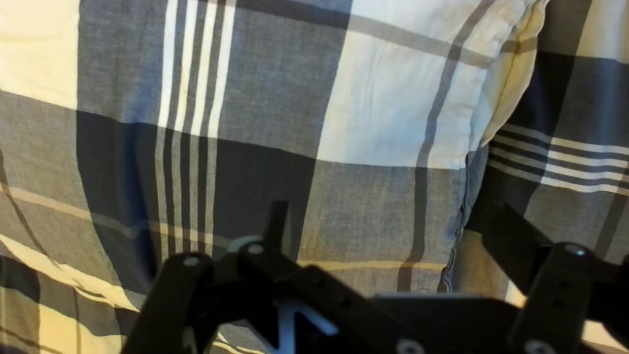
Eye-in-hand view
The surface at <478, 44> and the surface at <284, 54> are 0.121 m apart.
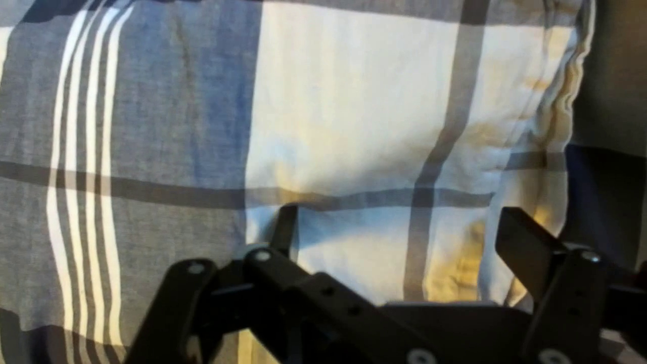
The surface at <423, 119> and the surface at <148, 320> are 0.108 m apart.
